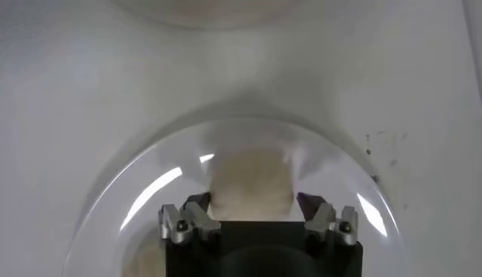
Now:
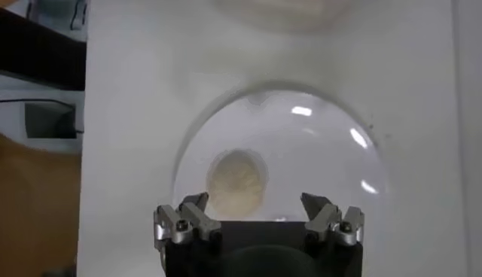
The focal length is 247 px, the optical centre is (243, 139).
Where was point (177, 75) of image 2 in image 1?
[63, 118]
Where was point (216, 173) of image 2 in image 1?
[135, 263]
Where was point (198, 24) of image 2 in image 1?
[90, 39]
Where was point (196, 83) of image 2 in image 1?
[94, 127]
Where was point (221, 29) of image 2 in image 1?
[125, 43]
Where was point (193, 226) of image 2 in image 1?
on the gripper
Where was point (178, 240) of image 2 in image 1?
on the gripper
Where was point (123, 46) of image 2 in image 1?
out of view
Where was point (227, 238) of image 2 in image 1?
on the gripper
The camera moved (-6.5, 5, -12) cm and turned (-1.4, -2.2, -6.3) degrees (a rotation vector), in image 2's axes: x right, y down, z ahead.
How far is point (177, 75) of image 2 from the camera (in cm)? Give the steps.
Same point in image 1: (63, 118)
Lens distortion: small
Corrected for the turn = (63, 118) rotated by (1.4, 2.2, 6.3) degrees = (80, 94)
Shift in x = 80 - 177 = -97 px
Pixels from centre = 80 - 243 = -163 px
Depth = (focal length * move right - pixels from centre * move ahead) / shift = (247 * (-6.5) - (-163) * (-12)) / (-97) = (-1605.5 - 1956) / (-97) = -3561.5 / (-97) = 36.7 cm
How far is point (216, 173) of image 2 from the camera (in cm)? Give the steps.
Same point in image 1: (135, 263)
Lens distortion: small
Corrected for the turn = (135, 263) rotated by (1.4, 2.2, 6.3) degrees = (135, 242)
Shift in x = 135 - 216 = -81 px
Pixels from centre = 135 - 243 = -108 px
Depth = (focal length * move right - pixels from centre * move ahead) / shift = (247 * (-6.5) - (-108) * (-12)) / (-81) = (-1605.5 - 1296) / (-81) = -2901.5 / (-81) = 35.8 cm
